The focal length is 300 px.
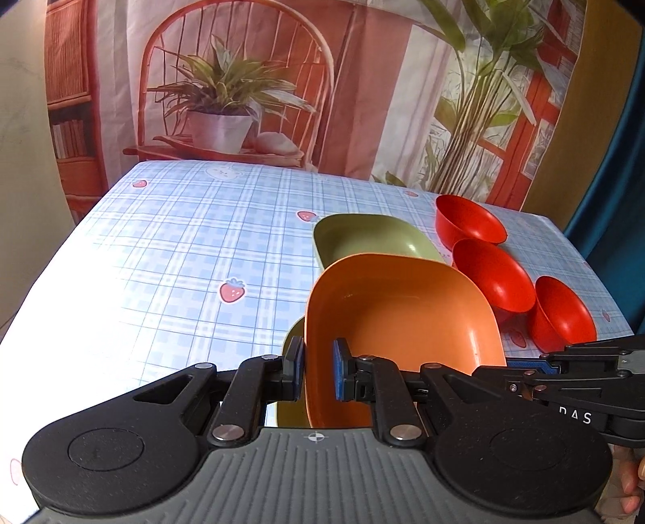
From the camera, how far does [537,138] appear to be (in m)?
0.510

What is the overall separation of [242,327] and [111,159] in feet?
2.141

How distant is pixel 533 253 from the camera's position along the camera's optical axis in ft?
1.507

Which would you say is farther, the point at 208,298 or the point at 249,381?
the point at 208,298

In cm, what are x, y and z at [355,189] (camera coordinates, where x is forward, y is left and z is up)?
(49.4, -6.6, 13.8)

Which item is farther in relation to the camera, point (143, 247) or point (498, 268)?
point (498, 268)

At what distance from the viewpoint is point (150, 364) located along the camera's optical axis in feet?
0.719

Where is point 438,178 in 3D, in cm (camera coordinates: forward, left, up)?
(62.7, -27.8, 21.2)

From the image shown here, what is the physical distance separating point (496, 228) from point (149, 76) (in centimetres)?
72.4

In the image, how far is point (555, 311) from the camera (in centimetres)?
32.2

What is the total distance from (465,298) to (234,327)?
7.77 inches

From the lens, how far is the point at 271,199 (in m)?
0.425

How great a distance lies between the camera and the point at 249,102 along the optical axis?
0.523 m

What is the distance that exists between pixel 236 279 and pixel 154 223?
0.151 metres

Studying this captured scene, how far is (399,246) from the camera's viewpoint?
0.374 metres

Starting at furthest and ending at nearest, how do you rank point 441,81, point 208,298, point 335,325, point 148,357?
point 441,81 > point 208,298 > point 148,357 > point 335,325

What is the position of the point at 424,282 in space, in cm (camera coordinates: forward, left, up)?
(21.7, -8.1, -0.8)

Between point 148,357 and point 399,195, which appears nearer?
point 148,357

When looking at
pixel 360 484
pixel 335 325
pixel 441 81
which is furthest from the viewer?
pixel 441 81

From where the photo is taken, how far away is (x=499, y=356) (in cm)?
17.8

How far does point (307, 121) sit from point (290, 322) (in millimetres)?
449

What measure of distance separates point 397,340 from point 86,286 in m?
0.315

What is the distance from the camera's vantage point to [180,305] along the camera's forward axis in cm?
26.9
